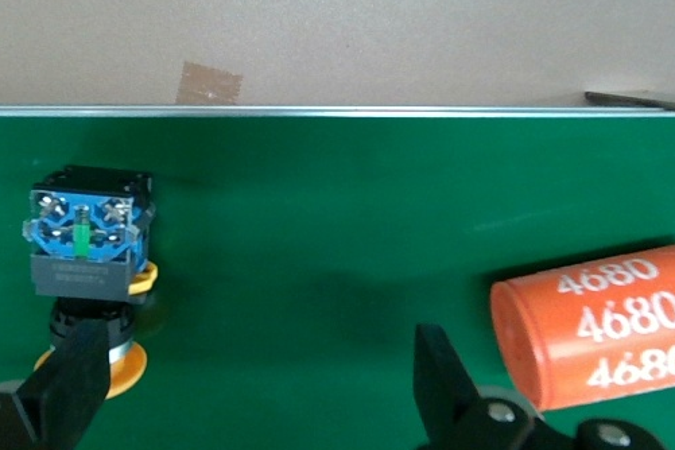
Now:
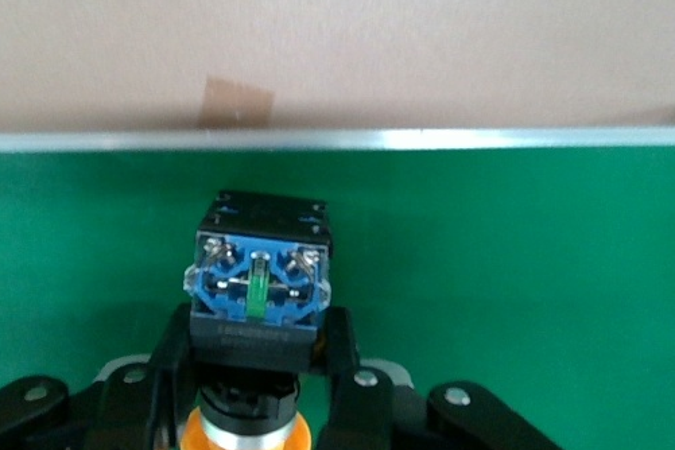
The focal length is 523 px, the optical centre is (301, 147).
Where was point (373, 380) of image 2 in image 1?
on the gripper
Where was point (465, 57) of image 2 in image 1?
[403, 48]
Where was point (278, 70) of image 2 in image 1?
[245, 57]
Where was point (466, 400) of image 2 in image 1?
on the gripper
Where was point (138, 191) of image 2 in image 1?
[124, 151]
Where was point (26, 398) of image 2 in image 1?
on the gripper
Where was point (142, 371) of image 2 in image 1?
on the gripper
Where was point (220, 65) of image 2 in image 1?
[195, 51]
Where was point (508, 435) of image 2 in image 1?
on the gripper
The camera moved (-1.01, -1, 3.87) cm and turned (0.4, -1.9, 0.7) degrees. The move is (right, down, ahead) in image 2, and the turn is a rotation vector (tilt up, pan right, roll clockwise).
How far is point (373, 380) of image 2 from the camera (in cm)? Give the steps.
In image 1: it moves with the camera, so can't triangulate
Depth by eye ≈ 11.4 cm
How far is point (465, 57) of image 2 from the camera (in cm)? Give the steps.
In image 1: (403, 48)
Lens distortion: small
Corrected for the turn = (403, 48) rotated by (-0.4, 1.9, -0.7) degrees = (420, 50)
Shift in x = 420 - 465 = -45 px
Pixels from centre = 420 - 301 = 119 px
Depth = (focal length * move right - pixels from centre * move ahead) / shift = (523 * (-1.01) - 119 * 3.87) / (-45) = (-528.23 - 460.53) / (-45) = -988.76 / (-45) = 22.0 cm
